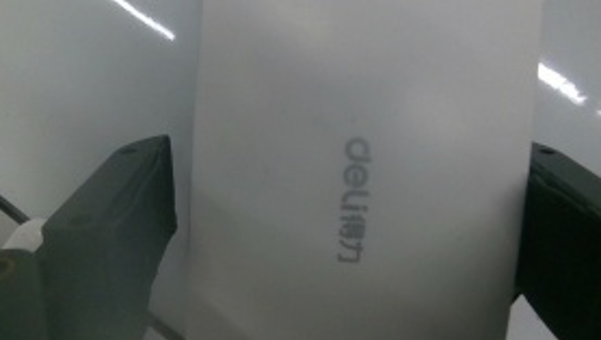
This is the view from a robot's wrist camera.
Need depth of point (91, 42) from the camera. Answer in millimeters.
I'd estimate 113 millimeters.
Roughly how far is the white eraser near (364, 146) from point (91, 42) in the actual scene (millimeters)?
About 76 millimeters, straight-line.
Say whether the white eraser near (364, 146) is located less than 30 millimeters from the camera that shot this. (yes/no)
No
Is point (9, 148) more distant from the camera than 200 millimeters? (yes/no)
No
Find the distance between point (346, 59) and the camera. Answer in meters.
Depth: 0.077 meters.
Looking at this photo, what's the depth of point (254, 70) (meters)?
Maybe 0.078 meters.
